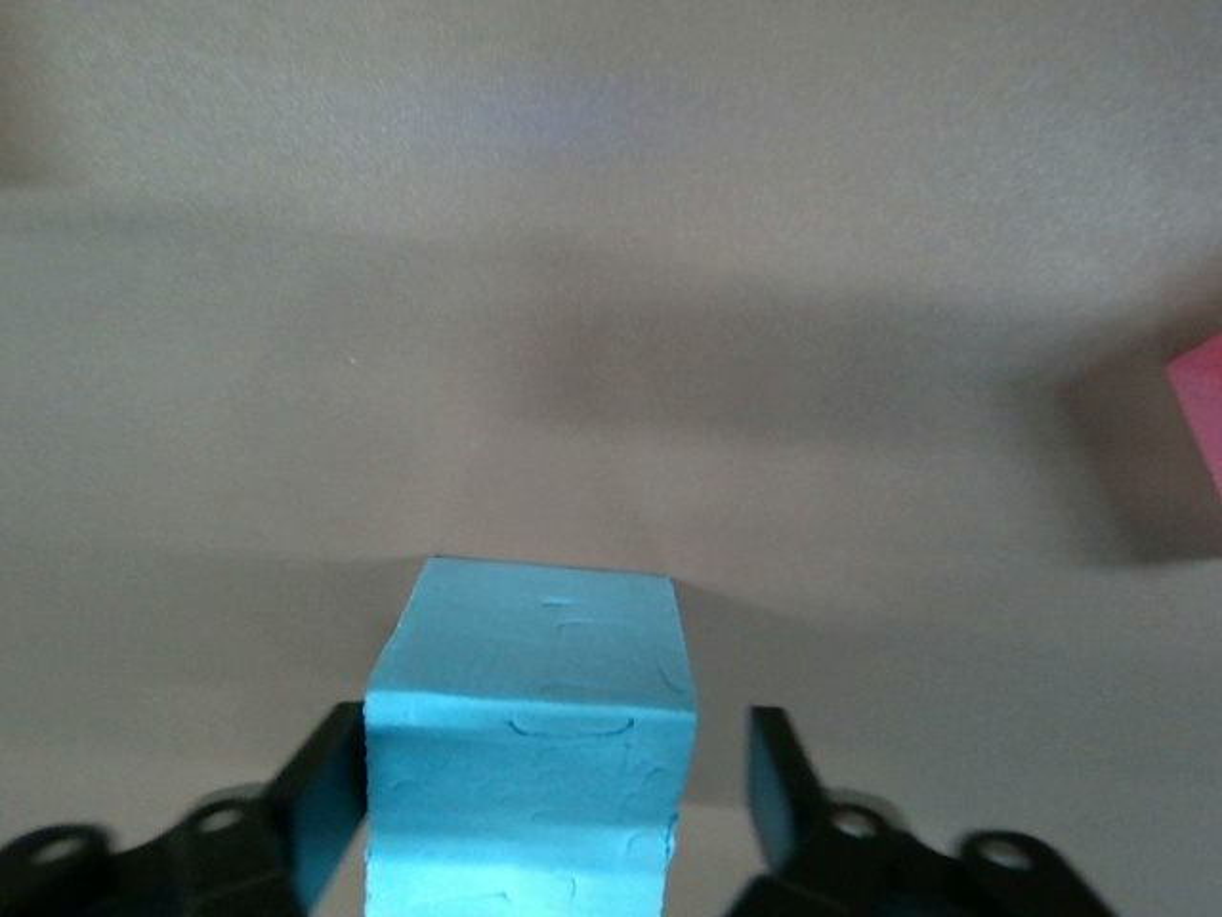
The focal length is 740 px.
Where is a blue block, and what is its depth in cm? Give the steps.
Pixel: (531, 696)
Endpoints: (367, 737), (694, 737)
Size in pixels = 694 − 367 = 327 px
Real size ≈ 6.0 cm
Depth = focal length × real size ÷ size in pixels = 740 × 6.0 ÷ 327 = 13.6 cm
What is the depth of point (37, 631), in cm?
19.2
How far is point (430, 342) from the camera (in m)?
0.17
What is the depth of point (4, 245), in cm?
16.4
